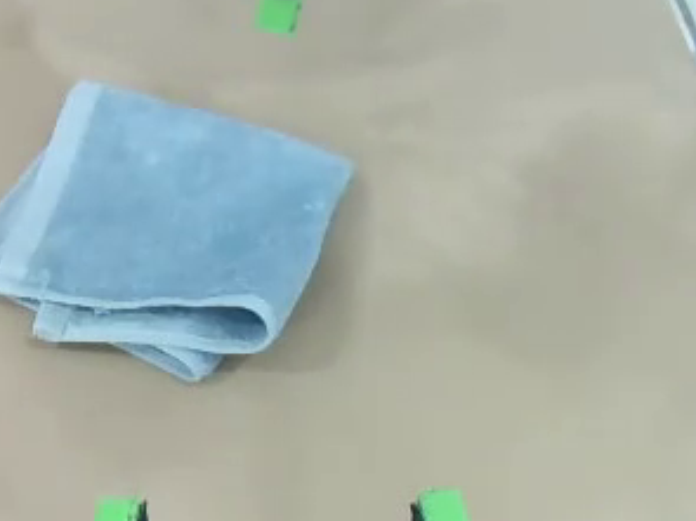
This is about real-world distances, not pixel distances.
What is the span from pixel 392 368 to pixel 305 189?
0.436ft

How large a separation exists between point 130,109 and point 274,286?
175 mm

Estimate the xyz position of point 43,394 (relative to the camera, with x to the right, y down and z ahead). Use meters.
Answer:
(-0.170, 0.074, 0.454)

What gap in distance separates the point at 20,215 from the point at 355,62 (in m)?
0.260

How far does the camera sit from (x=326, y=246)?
20.59 inches

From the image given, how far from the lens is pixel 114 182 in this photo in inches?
21.08

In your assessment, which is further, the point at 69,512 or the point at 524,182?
the point at 524,182

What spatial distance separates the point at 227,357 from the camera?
47.8 centimetres

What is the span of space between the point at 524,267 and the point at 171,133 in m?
0.247

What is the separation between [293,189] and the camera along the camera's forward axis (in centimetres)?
54.2

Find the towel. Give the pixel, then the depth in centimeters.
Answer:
(154,232), 51.7 centimeters

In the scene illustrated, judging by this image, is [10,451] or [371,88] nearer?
[10,451]

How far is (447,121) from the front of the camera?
0.589 m

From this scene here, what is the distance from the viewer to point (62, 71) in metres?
0.591

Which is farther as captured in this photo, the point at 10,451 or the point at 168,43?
the point at 168,43

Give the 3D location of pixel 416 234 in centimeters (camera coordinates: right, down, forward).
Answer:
(4.3, -1.6, 53.3)

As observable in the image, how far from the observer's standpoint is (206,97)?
0.585m

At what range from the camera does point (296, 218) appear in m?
0.529
